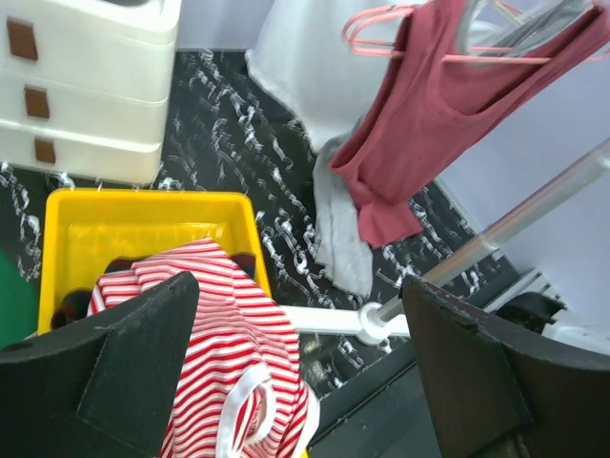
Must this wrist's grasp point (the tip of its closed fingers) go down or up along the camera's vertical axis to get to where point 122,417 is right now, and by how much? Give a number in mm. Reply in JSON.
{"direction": "down", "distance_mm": 24}

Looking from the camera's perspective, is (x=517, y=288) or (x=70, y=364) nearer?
(x=70, y=364)

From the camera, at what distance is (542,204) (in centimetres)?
33.0

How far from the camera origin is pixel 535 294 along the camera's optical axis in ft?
1.88

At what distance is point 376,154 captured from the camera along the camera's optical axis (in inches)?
20.55

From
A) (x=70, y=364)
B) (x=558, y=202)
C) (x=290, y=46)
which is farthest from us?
(x=290, y=46)

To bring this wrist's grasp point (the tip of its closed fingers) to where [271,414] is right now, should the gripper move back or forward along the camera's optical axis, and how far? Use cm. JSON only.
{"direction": "forward", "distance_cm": 17.5}

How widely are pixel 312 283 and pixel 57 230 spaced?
345 mm

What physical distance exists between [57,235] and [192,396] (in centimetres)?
27.2

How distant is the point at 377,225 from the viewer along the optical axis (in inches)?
26.77

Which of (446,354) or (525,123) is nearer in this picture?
(446,354)

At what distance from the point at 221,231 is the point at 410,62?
347mm

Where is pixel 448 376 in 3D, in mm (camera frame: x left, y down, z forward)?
(-40, 40, 104)

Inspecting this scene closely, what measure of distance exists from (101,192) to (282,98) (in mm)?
403

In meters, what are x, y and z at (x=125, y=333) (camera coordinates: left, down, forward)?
(0.042, 0.024, 0.086)

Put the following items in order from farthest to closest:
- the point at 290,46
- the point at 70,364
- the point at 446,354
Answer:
1. the point at 290,46
2. the point at 446,354
3. the point at 70,364

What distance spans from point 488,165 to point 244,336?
2.537 feet

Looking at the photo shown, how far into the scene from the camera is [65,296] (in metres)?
0.40

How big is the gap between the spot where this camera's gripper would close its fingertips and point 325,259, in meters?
0.46

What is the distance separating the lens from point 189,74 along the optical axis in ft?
2.37

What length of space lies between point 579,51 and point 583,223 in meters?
0.43

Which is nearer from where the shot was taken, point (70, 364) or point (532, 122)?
point (70, 364)

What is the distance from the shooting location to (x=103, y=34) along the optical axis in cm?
36.7

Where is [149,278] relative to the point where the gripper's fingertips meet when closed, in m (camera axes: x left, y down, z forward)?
(0.128, 0.018, 0.156)

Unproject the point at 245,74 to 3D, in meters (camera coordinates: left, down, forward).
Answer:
(0.130, -0.336, 0.789)

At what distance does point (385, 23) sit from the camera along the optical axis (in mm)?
555

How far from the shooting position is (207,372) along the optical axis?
10.67 inches
